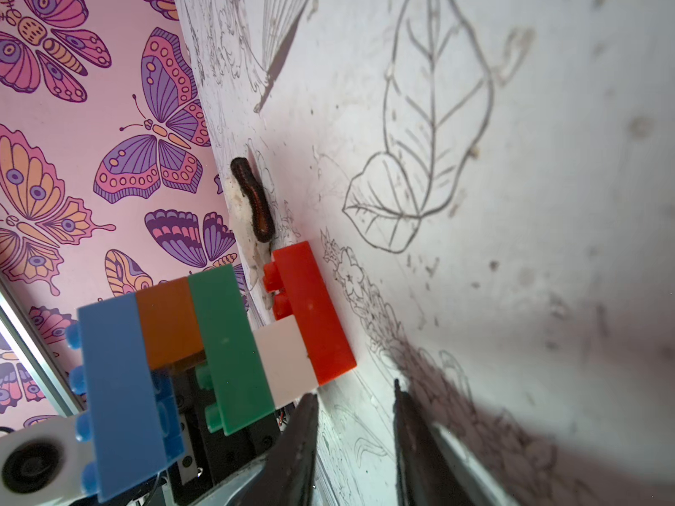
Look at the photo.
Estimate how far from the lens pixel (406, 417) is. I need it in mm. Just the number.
80

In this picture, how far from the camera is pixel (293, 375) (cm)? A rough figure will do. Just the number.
12

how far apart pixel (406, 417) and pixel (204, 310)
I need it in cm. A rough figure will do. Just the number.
9

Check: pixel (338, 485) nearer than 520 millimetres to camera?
yes

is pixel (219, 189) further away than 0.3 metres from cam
yes

